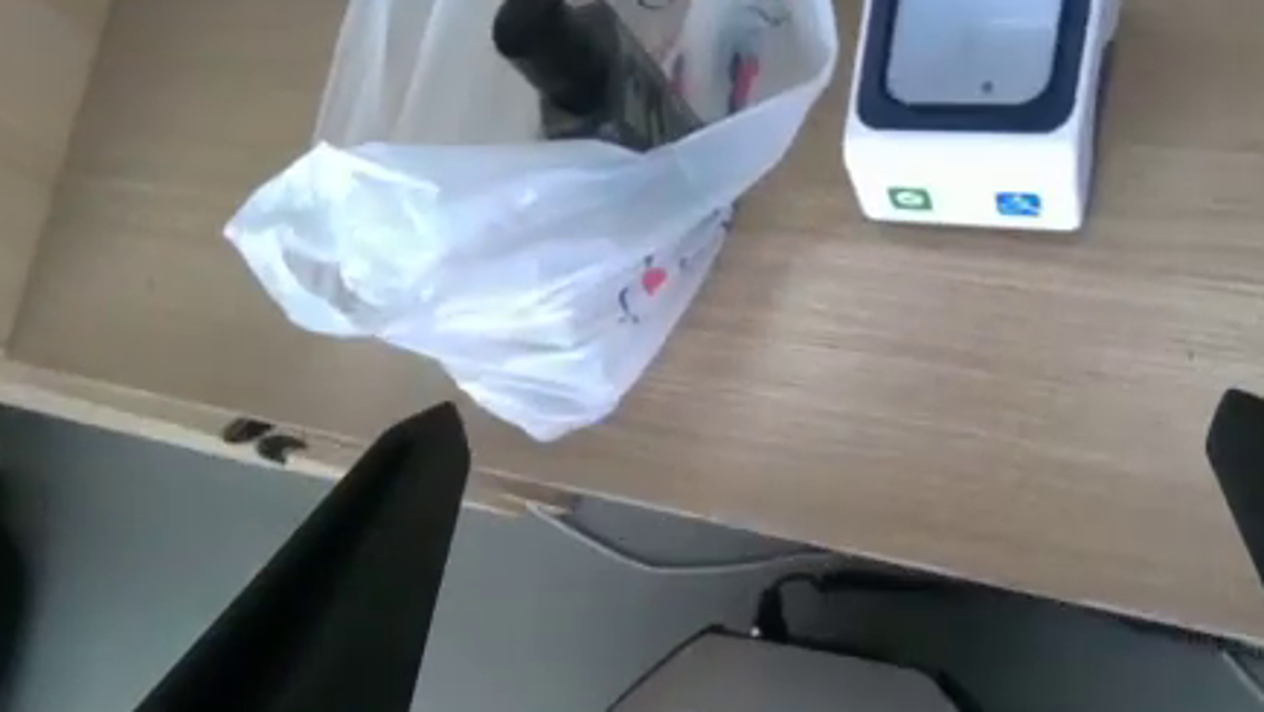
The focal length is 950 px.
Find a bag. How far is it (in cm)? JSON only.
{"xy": [463, 239], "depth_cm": 35.9}
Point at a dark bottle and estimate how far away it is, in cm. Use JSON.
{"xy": [614, 103], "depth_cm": 38.7}
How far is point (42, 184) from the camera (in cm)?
63.9
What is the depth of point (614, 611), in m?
1.206
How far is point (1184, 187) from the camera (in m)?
0.403
